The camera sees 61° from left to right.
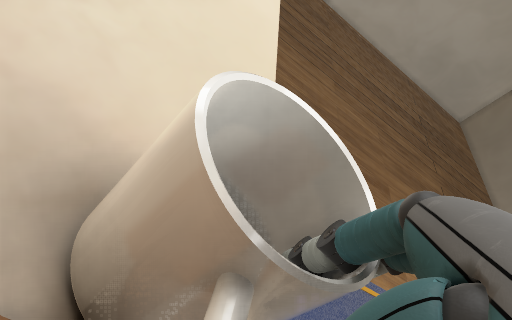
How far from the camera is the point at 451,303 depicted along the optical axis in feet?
0.235

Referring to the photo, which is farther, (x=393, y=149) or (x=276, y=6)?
(x=393, y=149)

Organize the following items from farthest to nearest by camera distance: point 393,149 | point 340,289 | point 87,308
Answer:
point 393,149
point 87,308
point 340,289

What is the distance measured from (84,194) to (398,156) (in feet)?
9.751

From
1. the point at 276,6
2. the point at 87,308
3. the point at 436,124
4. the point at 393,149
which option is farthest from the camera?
the point at 436,124

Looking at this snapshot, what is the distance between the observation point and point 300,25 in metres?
3.095

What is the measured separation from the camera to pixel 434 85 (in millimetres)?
4295

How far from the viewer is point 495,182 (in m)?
3.902

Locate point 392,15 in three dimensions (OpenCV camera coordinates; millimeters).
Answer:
(1194, -1264, 3820)

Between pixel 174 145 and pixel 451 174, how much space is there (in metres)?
3.747

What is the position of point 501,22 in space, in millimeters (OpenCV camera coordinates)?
(2136, -1196, 3799)

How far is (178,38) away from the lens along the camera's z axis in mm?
322

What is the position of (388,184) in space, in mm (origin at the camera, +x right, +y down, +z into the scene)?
(800, 148, 2636)

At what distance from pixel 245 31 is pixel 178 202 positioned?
0.994 ft

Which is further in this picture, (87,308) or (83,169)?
(83,169)

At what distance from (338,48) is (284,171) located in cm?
333.8

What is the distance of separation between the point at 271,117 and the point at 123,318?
9.6cm

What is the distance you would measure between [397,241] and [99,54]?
8.18 inches

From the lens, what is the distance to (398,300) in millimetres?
75

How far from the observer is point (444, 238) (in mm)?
88

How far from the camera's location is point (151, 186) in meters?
0.137

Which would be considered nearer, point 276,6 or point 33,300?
point 33,300

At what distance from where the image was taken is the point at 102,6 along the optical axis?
0.931 feet
